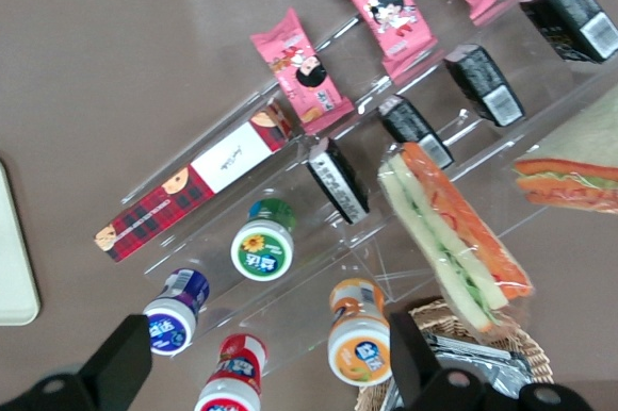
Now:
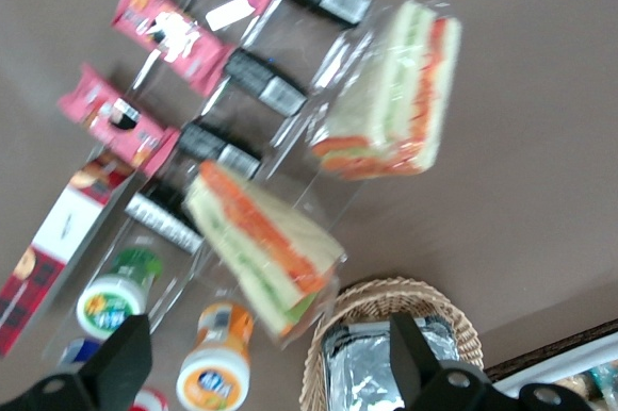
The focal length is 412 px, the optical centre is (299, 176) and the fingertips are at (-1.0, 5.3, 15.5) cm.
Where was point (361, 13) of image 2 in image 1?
[612, 51]
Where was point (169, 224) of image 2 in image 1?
[344, 189]
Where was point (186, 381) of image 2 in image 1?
[343, 345]
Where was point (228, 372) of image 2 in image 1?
[385, 347]
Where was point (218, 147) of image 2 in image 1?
[422, 133]
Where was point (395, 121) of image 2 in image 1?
out of view
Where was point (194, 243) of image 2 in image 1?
[360, 214]
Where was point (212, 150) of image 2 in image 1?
[415, 133]
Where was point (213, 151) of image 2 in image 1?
[415, 135]
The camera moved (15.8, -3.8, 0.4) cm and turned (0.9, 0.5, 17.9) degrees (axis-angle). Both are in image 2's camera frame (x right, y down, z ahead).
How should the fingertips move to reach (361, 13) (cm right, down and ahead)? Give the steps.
In image 1: (612, 51)
Lens distortion: small
With the camera's turn undone = (612, 51) rotated by (-0.9, -0.5, -17.9) degrees = (553, -30)
Disparity in x = 553 − 361 = 192 px
Pixels from centre = 553 − 299 = 254 px
Depth = (focal length × move right − pixels from centre × move ahead) ÷ disparity = (412 × 15.8 − 254 × 0.4) ÷ 192 = (6509.6 − 101.6) ÷ 192 = 6408 ÷ 192 = 33.4 cm
Right of the camera = (x − centre x) × depth ÷ focal length = (361 − 299) × 33.4 ÷ 412 = 5.0 cm
Down from the camera = (y − centre y) × depth ÷ focal length = (13 − 176) × 33.4 ÷ 412 = -13.2 cm
Offset = (right, down, depth) − fingertips = (5.0, -13.2, 33.4) − (-1.0, 5.3, 15.5) = (6.0, -18.5, 17.9) cm
Would the fingertips close on that exact spot? no
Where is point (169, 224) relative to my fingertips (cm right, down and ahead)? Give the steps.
In image 1: (344, 189)
Lens distortion: small
With the camera's turn undone = (344, 189) rotated by (-0.9, -0.5, -17.9) degrees = (343, 181)
Disparity in x = 343 − 169 = 174 px
Pixels from centre = 343 − 299 = 44 px
Depth = (focal length × move right − pixels from centre × move ahead) ÷ disparity = (412 × 15.8 − 44 × 0.4) ÷ 174 = (6509.6 − 17.6) ÷ 174 = 6492 ÷ 174 = 37.3 cm
Right of the camera = (x − centre x) × depth ÷ focal length = (169 − 299) × 37.3 ÷ 412 = -11.8 cm
Down from the camera = (y − centre y) × depth ÷ focal length = (224 − 176) × 37.3 ÷ 412 = 4.3 cm
Offset = (right, down, depth) − fingertips = (-11.8, 4.3, 37.3) − (-1.0, 5.3, 15.5) = (-10.8, -1.0, 21.8) cm
Would the fingertips close on that exact spot? no
